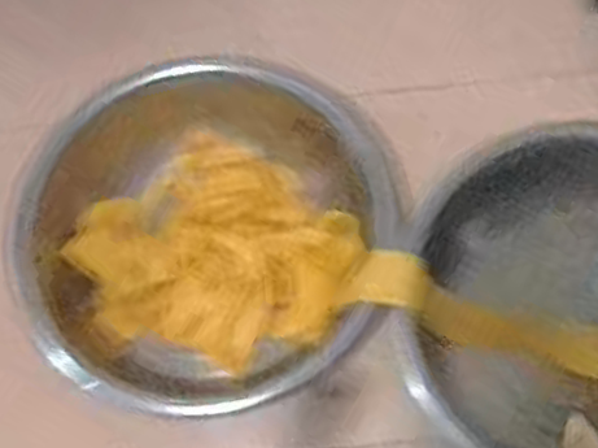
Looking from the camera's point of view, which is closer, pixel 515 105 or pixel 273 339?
pixel 273 339

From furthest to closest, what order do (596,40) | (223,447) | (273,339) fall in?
(596,40) > (273,339) > (223,447)

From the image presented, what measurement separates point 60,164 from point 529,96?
33.89 inches

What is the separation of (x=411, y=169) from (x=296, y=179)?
0.420 metres

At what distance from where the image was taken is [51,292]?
1.409 metres

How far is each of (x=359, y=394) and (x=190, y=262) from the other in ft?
1.079

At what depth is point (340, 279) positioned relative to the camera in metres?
1.364

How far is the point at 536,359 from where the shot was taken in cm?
131.2

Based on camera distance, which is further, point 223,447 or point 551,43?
point 551,43

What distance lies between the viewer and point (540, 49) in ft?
5.445

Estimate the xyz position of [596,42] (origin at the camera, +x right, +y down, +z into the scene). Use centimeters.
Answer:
(53.3, -32.5, 160.8)

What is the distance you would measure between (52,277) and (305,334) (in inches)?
16.02

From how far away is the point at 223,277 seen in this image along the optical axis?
1.380m

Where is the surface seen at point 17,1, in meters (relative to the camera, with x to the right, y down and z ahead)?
(-0.574, -0.451, 1.866)

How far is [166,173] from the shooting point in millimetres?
1446

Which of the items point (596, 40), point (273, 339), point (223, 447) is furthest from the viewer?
point (596, 40)

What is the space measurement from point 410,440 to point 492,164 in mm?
428

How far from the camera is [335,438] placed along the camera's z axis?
1311 mm

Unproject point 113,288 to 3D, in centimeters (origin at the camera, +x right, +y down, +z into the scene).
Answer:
(-28.7, 10.1, 139.2)

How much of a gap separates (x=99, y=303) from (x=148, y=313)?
79mm

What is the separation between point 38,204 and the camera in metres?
1.409

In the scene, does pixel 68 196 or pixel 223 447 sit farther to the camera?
pixel 68 196

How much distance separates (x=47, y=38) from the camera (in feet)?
6.203
